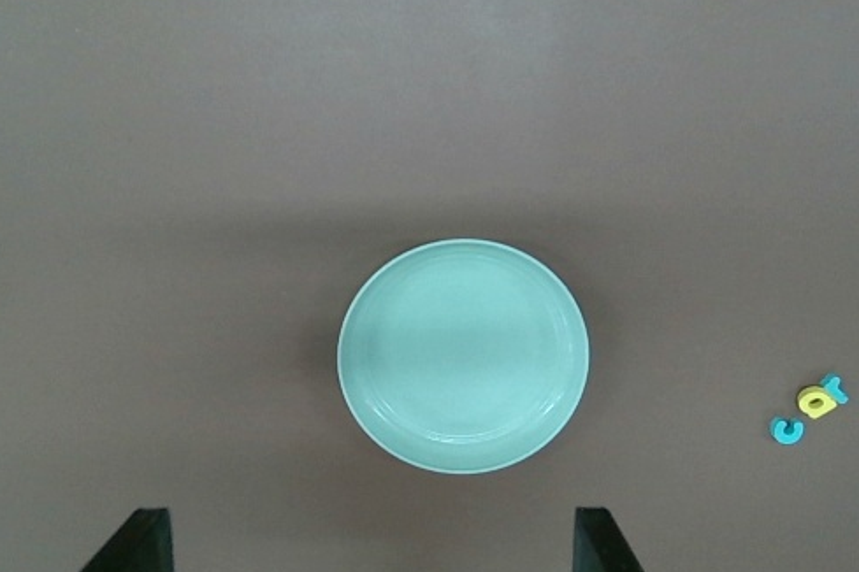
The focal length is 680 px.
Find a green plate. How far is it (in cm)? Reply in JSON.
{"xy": [466, 337], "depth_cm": 55.5}
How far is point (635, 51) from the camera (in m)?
0.504
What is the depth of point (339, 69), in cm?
50.8
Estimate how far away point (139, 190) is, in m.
0.530
